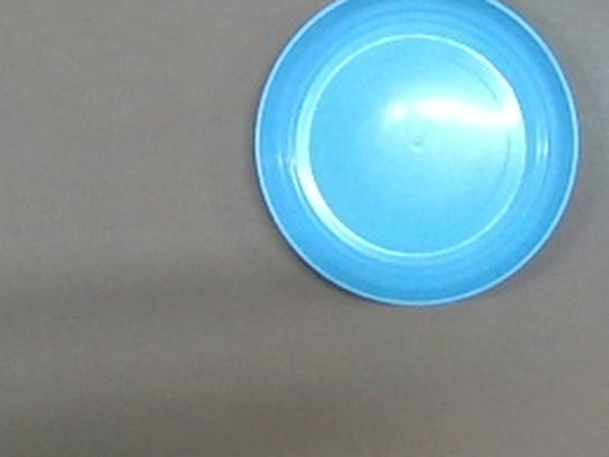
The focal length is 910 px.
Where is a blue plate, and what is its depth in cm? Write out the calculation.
Location: (418, 120)
Opposite edges: (256, 142), (577, 142)
Size in the image = 577 - 256 = 321 px
Actual size ~ 19.7 cm
Depth = focal length * actual size / size in the image = 910 * 19.7 / 321 = 55.8 cm
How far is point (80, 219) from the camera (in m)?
0.585
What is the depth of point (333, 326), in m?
0.592
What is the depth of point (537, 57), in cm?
55.4
